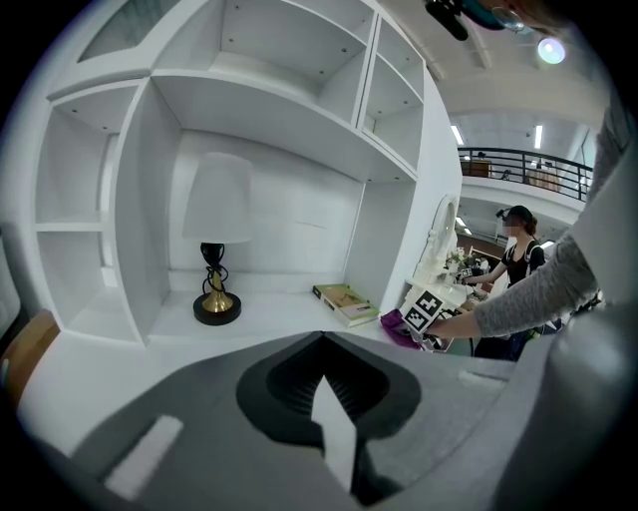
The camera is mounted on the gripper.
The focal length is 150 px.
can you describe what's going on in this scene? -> a white shelving unit with a lamp stands in a large indoor space with a railed balcony in the background. someone in a grey sleeve is reaching in from the right, and another person in dark clothes is standing further back.
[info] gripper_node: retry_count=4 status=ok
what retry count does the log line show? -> the log line shows a retry count of 4.
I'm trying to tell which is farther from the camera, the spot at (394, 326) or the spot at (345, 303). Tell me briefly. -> The spot at (345, 303) is further.
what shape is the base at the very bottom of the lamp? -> round, like a disc
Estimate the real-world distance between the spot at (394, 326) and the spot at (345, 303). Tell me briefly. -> Just about 18.7 cm.
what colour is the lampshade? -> the lampshade is white.
